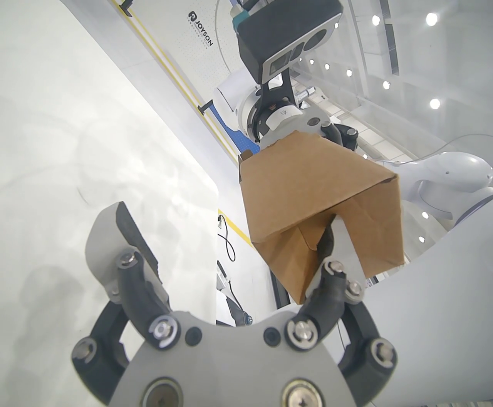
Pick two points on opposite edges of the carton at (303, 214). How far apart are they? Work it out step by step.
True size ≈ 8.1 cm
Edges: (250, 235), (398, 179)
Size in pixels = sqrt((398 - 250)^2 + (235 - 179)^2) = 158 px
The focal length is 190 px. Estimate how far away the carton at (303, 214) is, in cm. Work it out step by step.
Depth = focal length * true size / size in pixels = 190 * 8.1 / 158 = 9.7 cm
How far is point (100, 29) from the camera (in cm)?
146.7
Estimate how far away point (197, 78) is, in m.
2.508
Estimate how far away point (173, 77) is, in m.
2.433
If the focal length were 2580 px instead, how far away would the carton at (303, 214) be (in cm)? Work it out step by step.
Depth = focal length * true size / size in pixels = 2580 * 8.1 / 158 = 132.3 cm
